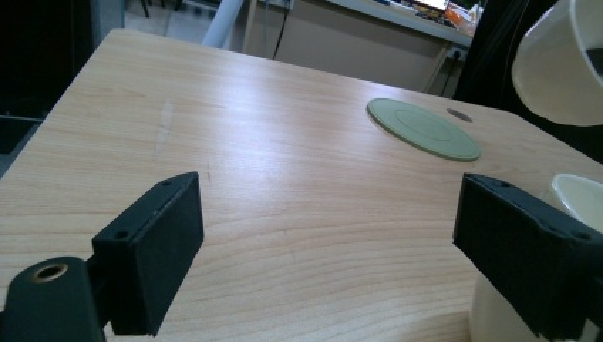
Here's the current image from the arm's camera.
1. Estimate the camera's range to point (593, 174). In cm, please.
49.4
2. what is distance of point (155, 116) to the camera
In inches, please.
9.8
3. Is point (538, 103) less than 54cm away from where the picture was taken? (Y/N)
Y
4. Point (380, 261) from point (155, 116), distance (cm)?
20.3
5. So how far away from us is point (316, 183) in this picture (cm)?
24.0
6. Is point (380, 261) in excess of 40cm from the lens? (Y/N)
N
